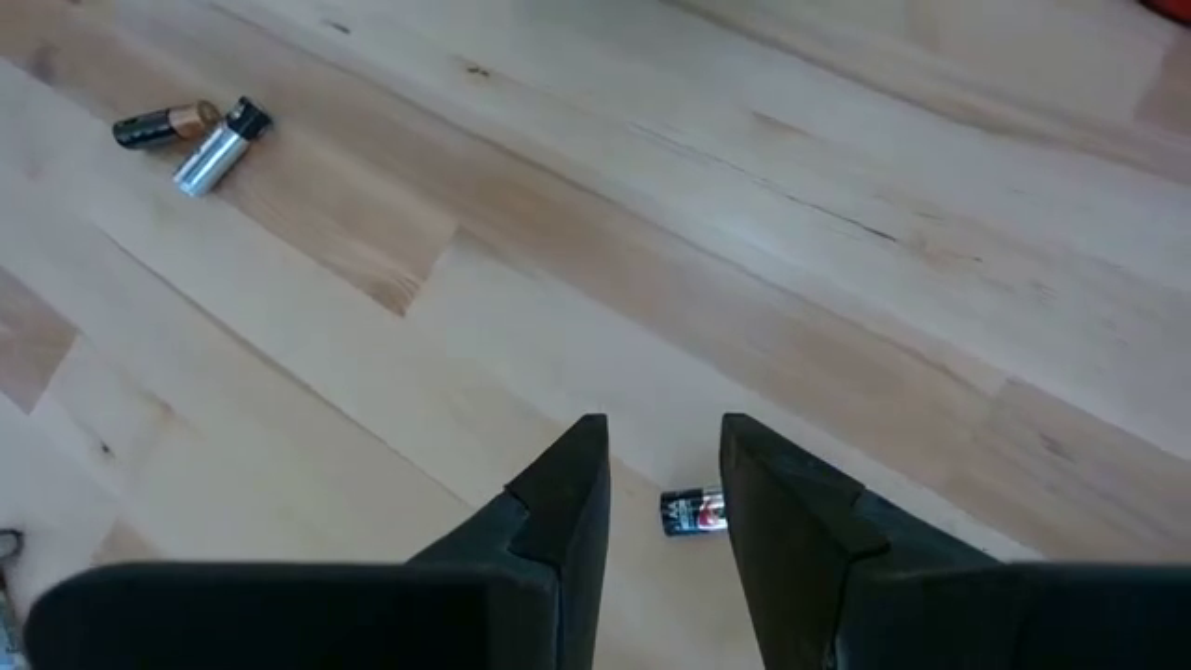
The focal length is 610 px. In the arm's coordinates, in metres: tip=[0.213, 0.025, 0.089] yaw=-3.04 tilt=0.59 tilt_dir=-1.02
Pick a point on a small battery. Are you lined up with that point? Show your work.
Small battery: pixel (693, 510)
Going straight down, the gripper lands at: (718, 445)
Offset right in the image: about -0.007 m
Offset up in the image: about -0.020 m
Image right, in the arm's axes = (cos(yaw), sin(yaw)) = (cos(-3.04), sin(-3.04)) = (-0.995, -0.101)
Image up, in the arm's axes = (-sin(yaw), cos(yaw)) = (0.101, -0.995)
Move = offset right * image right + offset up * image up = -0.007 * (-0.995, -0.101) + (-0.020) * (0.101, -0.995) = (0.005, 0.021) m
New position = tip + move = (0.213, 0.025) + (0.005, 0.021) = (0.218, 0.046) m
Distance to move = sqrt(0.005^2 + 0.021^2) = 0.022 m
Lined up (within 0.02 m)? 0.022 >= 0.02, so no
